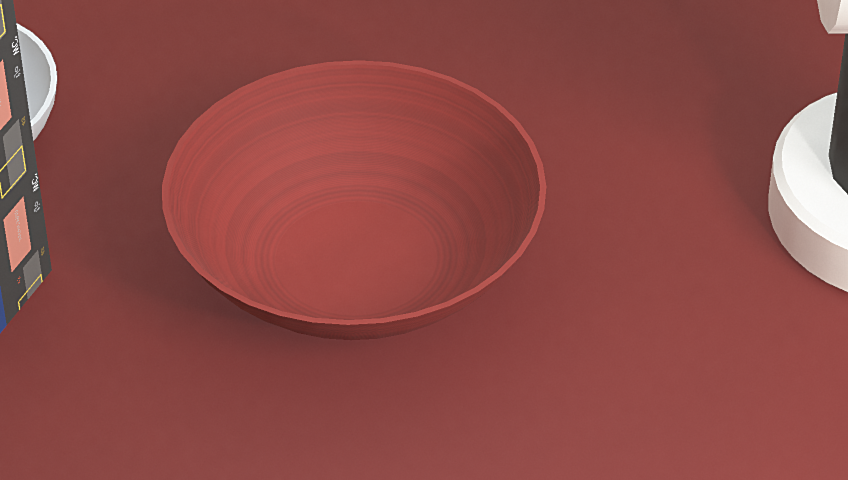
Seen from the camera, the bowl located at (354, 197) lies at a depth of 1.34 meters.
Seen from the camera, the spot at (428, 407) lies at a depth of 1.25 meters.
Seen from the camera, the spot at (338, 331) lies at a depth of 1.22 meters.
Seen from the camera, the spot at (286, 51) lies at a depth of 1.43 meters.
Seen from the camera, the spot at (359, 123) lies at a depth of 1.35 meters.
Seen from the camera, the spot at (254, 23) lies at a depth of 1.44 meters.
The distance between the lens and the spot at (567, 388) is 1.25 meters.
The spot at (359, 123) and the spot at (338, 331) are 0.16 meters apart.
